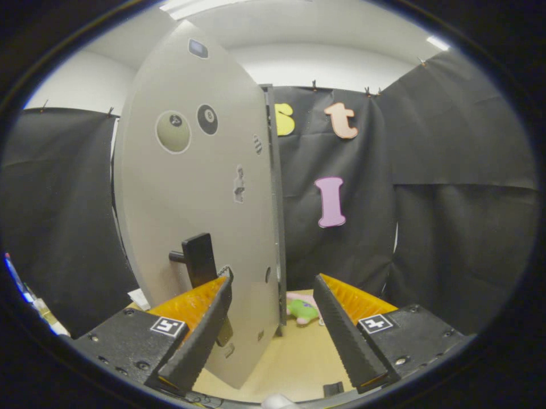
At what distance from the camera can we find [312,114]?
96.5cm

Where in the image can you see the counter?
(294, 358)

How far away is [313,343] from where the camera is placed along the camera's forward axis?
47.7 centimetres

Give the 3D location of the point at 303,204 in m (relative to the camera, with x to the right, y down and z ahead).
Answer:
(0.167, -0.002, 1.012)

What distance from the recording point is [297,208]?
1016mm

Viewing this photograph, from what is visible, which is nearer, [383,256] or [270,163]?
[270,163]

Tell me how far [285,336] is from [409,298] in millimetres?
843

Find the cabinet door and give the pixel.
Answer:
(191,228)

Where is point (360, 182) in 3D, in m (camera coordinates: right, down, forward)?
(0.511, -0.150, 0.996)

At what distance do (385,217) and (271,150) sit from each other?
931 millimetres

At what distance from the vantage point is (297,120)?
96.6 cm

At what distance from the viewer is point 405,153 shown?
0.818 m

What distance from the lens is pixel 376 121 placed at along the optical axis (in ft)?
3.120

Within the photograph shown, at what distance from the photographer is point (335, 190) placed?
0.989m

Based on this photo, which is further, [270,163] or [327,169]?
[327,169]

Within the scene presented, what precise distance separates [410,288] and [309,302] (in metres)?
0.721

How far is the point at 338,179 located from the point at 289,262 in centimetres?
61.8

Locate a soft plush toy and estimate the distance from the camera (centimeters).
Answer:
[302, 309], 62.5 centimeters

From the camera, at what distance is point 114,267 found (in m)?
0.827
